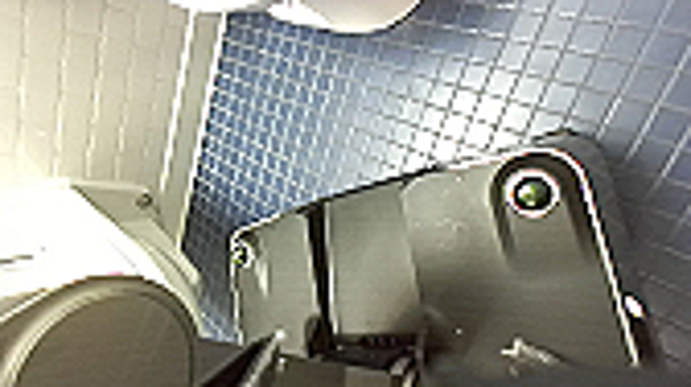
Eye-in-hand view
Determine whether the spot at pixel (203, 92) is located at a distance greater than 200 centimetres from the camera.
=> No
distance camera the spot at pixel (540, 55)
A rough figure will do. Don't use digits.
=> Sixty-five centimetres
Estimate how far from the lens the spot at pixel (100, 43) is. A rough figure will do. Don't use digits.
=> Ninety-two centimetres
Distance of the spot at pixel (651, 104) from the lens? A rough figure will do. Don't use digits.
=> Fifty-seven centimetres
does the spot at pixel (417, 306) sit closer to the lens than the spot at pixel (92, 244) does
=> Yes
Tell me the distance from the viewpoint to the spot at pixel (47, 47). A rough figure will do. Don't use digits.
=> Eighty-four centimetres
